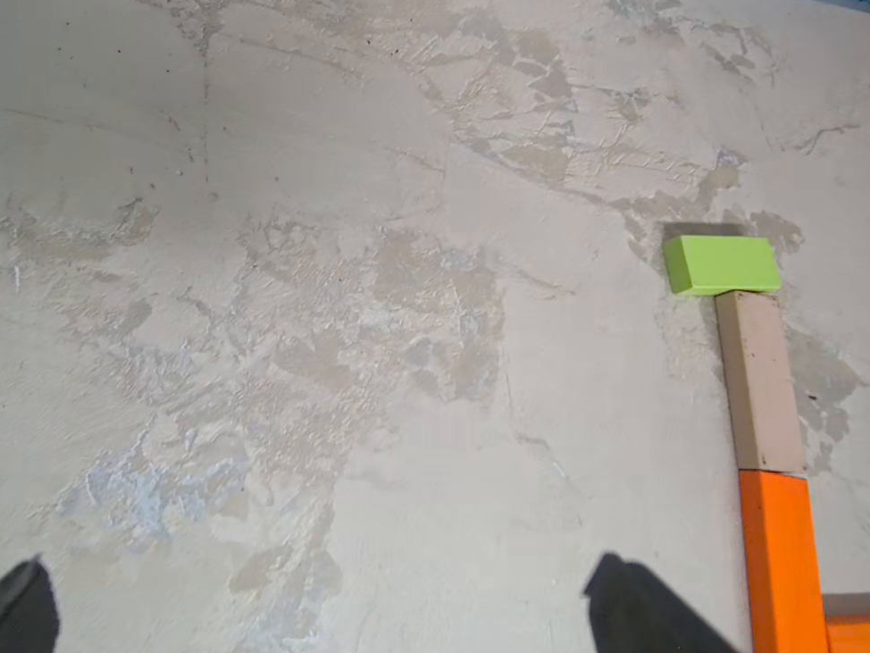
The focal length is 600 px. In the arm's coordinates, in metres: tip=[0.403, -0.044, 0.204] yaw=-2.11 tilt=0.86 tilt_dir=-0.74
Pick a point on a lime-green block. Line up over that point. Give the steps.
Lime-green block: at (714, 262)
Going straight down, the gripper lands at: (256, 537)
Offset right in the picture ≈ 0.248 m
Offset up in the picture ≈ 0.129 m
Picture right, in the arm's axes = (cos(yaw), sin(yaw)) = (cos(-2.11), sin(-2.11)) = (-0.513, -0.858)
Picture up, in the arm's axes = (-sin(yaw), cos(yaw)) = (0.858, -0.513)
Move = offset right * picture right + offset up * picture up = 0.248 * (-0.513, -0.858) + 0.129 * (0.858, -0.513) = (-0.017, -0.279) m
New position = tip + move = (0.403, -0.044) + (-0.017, -0.279) = (0.386, -0.323) m
Length of the move = sqrt((-0.017)^2 + (-0.279)^2) = 0.280 m
Already lined up (within 0.02 m)? 0.280 >= 0.02, so no
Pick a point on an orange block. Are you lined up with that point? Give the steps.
Orange block: at (790, 649)
Going straight down, the gripper lands at: (256, 537)
Offset right in the picture ≈ 0.255 m
Offset up in the picture ≈ -0.051 m
Picture right, in the arm's axes = (cos(yaw), sin(yaw)) = (cos(-2.11), sin(-2.11)) = (-0.513, -0.858)
Picture up, in the arm's axes = (-sin(yaw), cos(yaw)) = (0.858, -0.513)
Move = offset right * picture right + offset up * picture up = 0.255 * (-0.513, -0.858) + (-0.051) * (0.858, -0.513) = (-0.175, -0.193) m
New position = tip + move = (0.403, -0.044) + (-0.175, -0.193) = (0.228, -0.237) m
Length of the move = sqrt((-0.175)^2 + (-0.193)^2) = 0.261 m
Lined up (within 0.02 m)? 0.261 >= 0.02, so no
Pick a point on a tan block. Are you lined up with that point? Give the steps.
Tan block: at (749, 318)
Going straight down, the gripper lands at: (256, 537)
Offset right in the picture ≈ 0.266 m
Offset up in the picture ≈ 0.100 m
Picture right, in the arm's axes = (cos(yaw), sin(yaw)) = (cos(-2.11), sin(-2.11)) = (-0.513, -0.858)
Picture up, in the arm's axes = (-sin(yaw), cos(yaw)) = (0.858, -0.513)
Move = offset right * picture right + offset up * picture up = 0.266 * (-0.513, -0.858) + 0.100 * (0.858, -0.513) = (-0.051, -0.280) m
New position = tip + move = (0.403, -0.044) + (-0.051, -0.280) = (0.352, -0.324) m
Length of the move = sqrt((-0.051)^2 + (-0.280)^2) = 0.285 m
Lined up (within 0.02 m)? 0.285 >= 0.02, so no
